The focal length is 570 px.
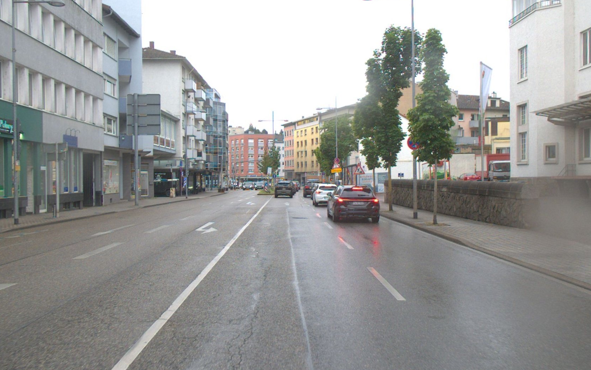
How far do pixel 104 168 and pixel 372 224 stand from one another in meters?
24.3

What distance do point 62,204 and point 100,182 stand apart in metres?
7.11

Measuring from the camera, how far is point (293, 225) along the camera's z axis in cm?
2132

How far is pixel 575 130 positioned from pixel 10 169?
32.4m

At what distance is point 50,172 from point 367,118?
56.8ft

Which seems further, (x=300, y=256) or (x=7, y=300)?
(x=300, y=256)

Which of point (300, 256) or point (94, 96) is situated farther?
point (94, 96)

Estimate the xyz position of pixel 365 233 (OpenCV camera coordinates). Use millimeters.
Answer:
(2202, 1476, 18117)

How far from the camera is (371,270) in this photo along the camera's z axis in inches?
416

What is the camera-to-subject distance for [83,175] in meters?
35.9

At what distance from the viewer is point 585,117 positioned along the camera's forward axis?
33.8 meters

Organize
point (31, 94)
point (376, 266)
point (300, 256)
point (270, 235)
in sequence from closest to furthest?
1. point (376, 266)
2. point (300, 256)
3. point (270, 235)
4. point (31, 94)

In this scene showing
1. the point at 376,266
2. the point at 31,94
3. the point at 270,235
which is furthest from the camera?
the point at 31,94

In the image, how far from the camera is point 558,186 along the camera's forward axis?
114ft

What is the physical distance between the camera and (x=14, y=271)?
10.3 meters

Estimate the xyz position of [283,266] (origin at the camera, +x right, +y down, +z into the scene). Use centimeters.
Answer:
(-24, 149, 1100)

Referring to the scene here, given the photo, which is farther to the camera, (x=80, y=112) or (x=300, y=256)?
(x=80, y=112)

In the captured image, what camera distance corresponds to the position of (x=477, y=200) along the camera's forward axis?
21.0 metres

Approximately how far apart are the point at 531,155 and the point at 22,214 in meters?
31.0

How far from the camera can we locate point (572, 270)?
1027 cm

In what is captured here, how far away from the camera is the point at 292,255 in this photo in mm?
12654

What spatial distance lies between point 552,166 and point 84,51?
100ft

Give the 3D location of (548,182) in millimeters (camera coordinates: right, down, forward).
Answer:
(16212, -141, 36725)
